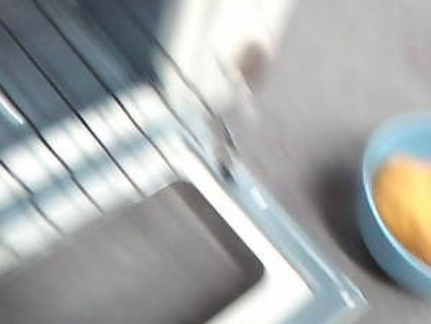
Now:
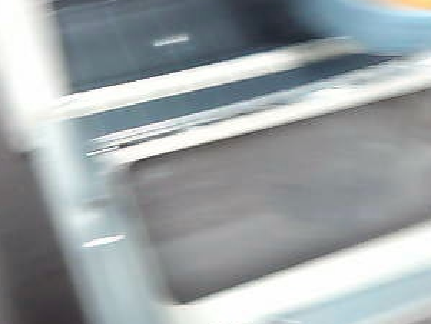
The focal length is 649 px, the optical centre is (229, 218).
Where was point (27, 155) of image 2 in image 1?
out of view
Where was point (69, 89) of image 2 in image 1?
out of view
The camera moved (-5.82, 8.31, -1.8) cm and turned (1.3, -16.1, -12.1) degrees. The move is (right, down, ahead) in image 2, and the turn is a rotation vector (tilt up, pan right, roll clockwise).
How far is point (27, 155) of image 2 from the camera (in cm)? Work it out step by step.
Match in image 1: out of view, so can't triangulate
Estimated depth ≈ 39.2 cm
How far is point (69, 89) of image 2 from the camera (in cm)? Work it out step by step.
Match in image 1: out of view, so can't triangulate
Estimated depth ≈ 35.4 cm
